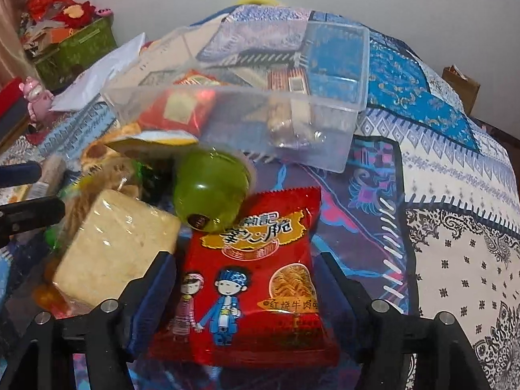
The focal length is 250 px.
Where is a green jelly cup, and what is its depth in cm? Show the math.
Position in the image: (213, 183)
Opposite edges: (203, 231), (221, 150)
Span in pixels = sqrt((221 - 203)^2 + (231 - 150)^2) = 83 px
True span: about 4.9 cm
Depth = focal length * true span / span in pixels = 250 * 4.9 / 83 = 14.8 cm
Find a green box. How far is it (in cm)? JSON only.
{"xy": [69, 58], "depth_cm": 98.6}
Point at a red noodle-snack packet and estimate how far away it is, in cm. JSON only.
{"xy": [244, 307], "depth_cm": 10.7}
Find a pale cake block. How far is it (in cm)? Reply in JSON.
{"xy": [122, 233], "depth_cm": 12.4}
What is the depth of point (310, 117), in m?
0.153
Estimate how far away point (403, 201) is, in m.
0.171
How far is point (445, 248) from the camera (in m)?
0.132
